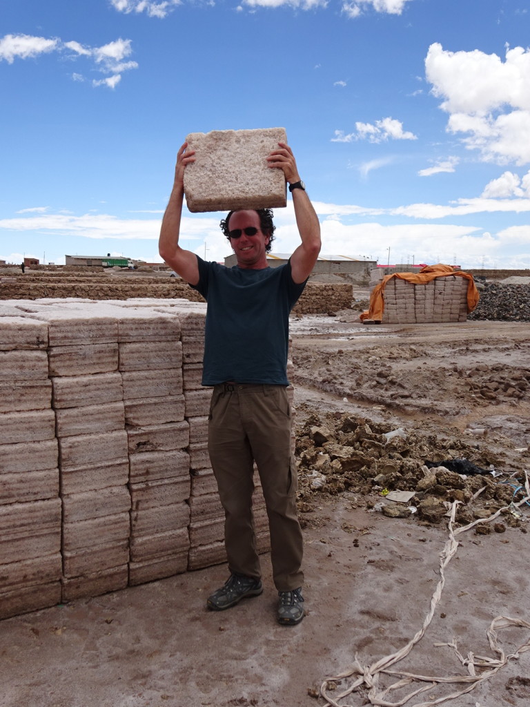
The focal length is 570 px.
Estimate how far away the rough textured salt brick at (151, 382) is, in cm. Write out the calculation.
Endpoints: (122, 386), (182, 380)
Real size ~ 36.6 cm
Apparent size = sqrt((182 - 122)**2 + (386 - 380)**2) = 60 px
Depth = focal length * real size / apparent size = 570 * 36.6 / 60 = 347.7 cm
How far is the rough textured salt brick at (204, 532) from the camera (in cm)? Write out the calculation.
Endpoints: (189, 535), (224, 529)
Real size ~ 23.4 cm
Apparent size = sqrt((224 - 189)**2 + (535 - 529)**2) = 36 px
Depth = focal length * real size / apparent size = 570 * 23.4 / 36 = 370.5 cm
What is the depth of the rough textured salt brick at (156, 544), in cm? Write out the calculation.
Endpoints: (130, 552), (189, 540)
Real size ~ 37.9 cm
Apparent size = sqrt((189 - 130)**2 + (552 - 540)**2) = 60 px
Depth = focal length * real size / apparent size = 570 * 37.9 / 60 = 360.1 cm
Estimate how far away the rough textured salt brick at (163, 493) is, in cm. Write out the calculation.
Endpoints: (131, 498), (190, 488)
Real size ~ 37.5 cm
Apparent size = sqrt((190 - 131)**2 + (498 - 488)**2) = 60 px
Depth = focal length * real size / apparent size = 570 * 37.5 / 60 = 356.2 cm
